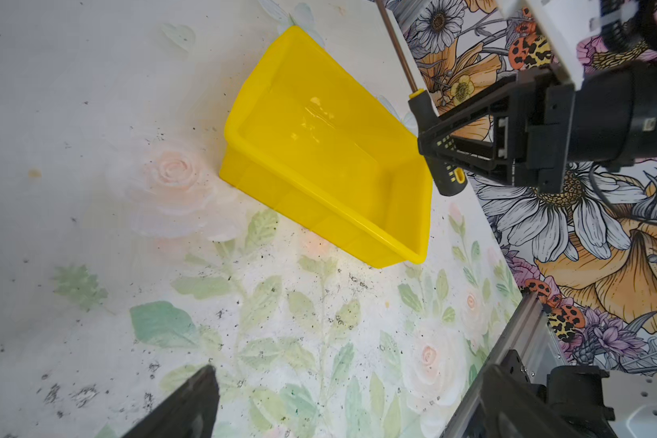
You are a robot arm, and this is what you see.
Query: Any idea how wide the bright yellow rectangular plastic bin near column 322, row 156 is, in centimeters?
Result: 25.3 centimeters
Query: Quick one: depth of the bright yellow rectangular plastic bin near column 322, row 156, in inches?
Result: 14.5 inches
